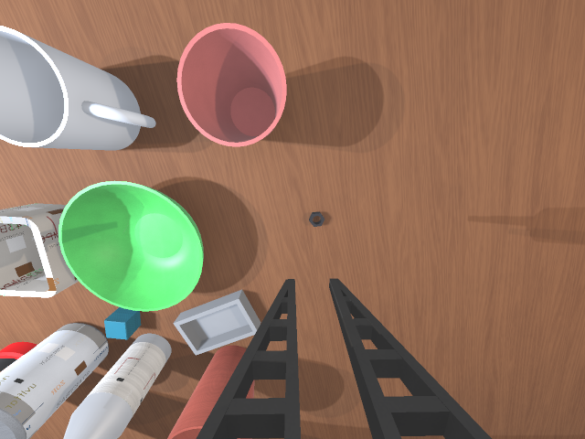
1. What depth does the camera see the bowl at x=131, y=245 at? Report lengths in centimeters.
It's about 26.6 cm away.
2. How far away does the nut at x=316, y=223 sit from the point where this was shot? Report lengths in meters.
Depth: 0.258 m.
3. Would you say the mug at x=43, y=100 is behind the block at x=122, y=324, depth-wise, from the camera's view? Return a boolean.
False
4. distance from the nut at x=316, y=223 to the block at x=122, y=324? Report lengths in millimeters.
My estimate is 279 mm.
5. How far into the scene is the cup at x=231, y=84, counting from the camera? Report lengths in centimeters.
I'd estimate 20.2 cm.
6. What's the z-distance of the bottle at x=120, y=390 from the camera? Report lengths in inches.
I'd say 9.4 in.
